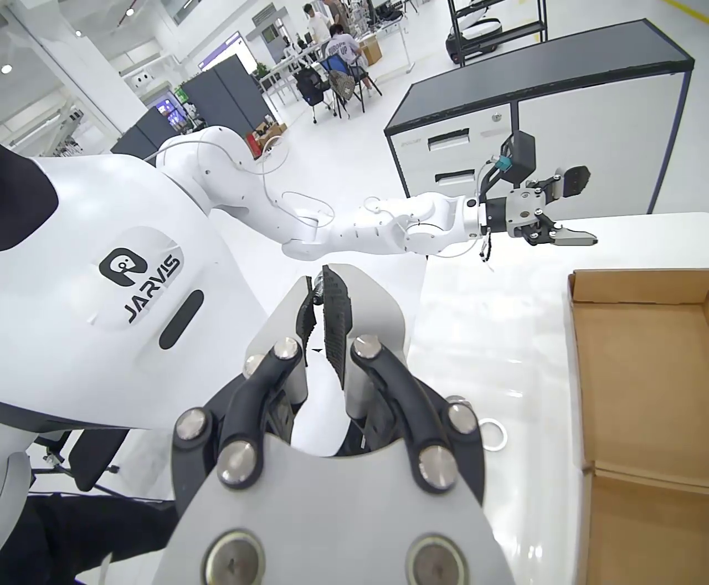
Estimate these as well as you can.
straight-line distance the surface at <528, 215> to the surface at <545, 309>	229 mm.
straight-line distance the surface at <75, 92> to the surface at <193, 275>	5787 mm.
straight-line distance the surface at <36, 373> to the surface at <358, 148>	3225 mm.
